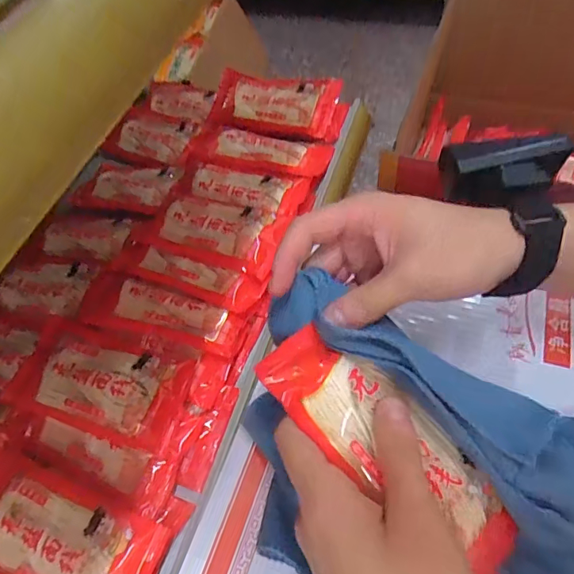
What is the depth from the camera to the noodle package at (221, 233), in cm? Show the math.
Edges: (156, 216), (271, 264)
Actual size across the view ≈ 12.6 cm
Size in the image = √((271 - 156)² + (264 - 216)²) = 125 px
Focal length ≈ 450 px
Depth = focal length · actual size / size in the image = 450 · 12.6 / 125 = 45.4 cm
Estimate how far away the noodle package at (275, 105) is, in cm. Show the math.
Edges: (214, 98), (335, 110)
Actual size across the view ≈ 15.5 cm
Size in the image = √((335 - 214)² + (110 - 98)²) = 122 px
Depth = focal length · actual size / size in the image = 450 · 15.5 / 122 = 57.2 cm
